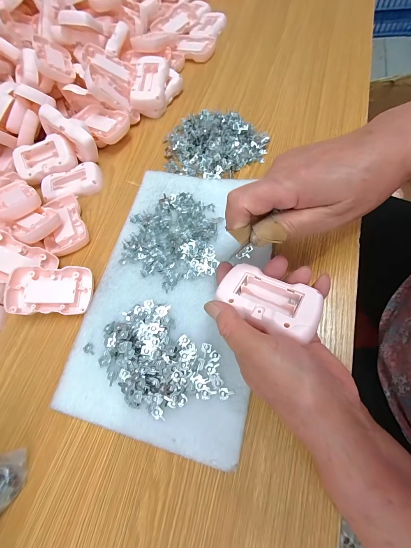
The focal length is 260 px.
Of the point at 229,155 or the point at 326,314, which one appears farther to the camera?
the point at 229,155

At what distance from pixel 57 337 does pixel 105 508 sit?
170mm

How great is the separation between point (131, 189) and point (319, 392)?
335mm

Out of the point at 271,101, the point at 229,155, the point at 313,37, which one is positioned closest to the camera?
the point at 229,155

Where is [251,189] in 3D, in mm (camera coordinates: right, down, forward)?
(33, -61, 190)

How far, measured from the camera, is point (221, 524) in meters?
0.209

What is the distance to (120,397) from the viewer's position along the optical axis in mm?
247

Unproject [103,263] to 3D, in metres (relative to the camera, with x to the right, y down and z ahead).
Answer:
(-0.127, -0.013, 0.325)

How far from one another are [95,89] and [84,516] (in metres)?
0.501

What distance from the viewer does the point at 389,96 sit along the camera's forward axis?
87.5cm

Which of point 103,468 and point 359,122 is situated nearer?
point 103,468

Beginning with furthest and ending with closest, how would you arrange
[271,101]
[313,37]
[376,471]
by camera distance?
[313,37]
[271,101]
[376,471]

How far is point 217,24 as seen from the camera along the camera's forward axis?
20.00 inches

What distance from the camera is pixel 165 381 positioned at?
0.244 meters

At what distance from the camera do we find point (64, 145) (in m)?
0.378

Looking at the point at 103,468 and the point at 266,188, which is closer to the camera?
the point at 266,188

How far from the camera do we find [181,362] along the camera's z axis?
25.0 centimetres

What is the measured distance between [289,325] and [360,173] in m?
0.117

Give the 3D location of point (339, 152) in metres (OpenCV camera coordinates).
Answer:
(0.095, -0.086, 0.185)

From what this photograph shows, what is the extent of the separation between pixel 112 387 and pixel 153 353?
5.0 centimetres

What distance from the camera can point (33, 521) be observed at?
0.229m

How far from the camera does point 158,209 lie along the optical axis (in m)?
0.331

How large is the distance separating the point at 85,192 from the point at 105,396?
27.4 centimetres
